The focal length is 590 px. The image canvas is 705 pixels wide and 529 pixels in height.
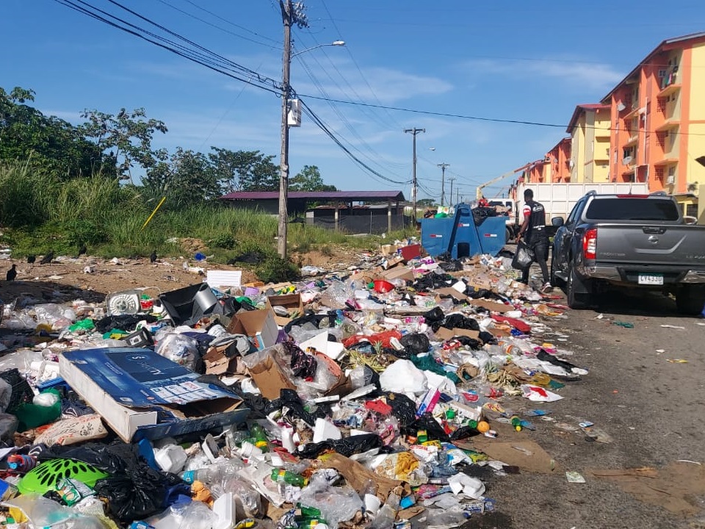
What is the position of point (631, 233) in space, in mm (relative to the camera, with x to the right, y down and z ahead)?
(3926, -439, 8355)

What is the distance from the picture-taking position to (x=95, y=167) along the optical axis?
2639 centimetres

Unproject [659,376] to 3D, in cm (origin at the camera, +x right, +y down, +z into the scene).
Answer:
(322, 118, 622)

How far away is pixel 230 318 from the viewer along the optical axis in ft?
22.7

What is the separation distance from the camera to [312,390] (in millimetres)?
5130

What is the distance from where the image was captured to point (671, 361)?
6758 millimetres

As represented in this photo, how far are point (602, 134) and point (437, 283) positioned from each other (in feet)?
132

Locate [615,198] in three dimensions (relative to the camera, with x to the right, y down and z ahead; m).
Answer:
(4.39, -1.10, 9.89)

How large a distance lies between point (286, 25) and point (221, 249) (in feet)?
22.4

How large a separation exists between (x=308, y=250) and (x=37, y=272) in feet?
33.2

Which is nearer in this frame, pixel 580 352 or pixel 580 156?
pixel 580 352

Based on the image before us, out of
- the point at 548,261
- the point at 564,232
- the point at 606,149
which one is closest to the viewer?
the point at 564,232

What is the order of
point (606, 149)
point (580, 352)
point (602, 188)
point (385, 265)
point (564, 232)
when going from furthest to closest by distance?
point (606, 149)
point (602, 188)
point (385, 265)
point (564, 232)
point (580, 352)

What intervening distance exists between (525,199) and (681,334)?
15.9 feet

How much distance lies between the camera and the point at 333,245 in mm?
22674

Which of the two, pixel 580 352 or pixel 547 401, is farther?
pixel 580 352

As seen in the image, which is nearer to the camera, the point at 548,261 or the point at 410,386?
the point at 410,386

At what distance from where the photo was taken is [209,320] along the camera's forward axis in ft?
24.1

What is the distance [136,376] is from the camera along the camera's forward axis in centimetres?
452

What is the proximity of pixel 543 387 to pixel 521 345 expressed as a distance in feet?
4.82

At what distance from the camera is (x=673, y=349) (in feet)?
24.0

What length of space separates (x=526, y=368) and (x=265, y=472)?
3623 millimetres

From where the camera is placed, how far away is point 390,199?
126ft
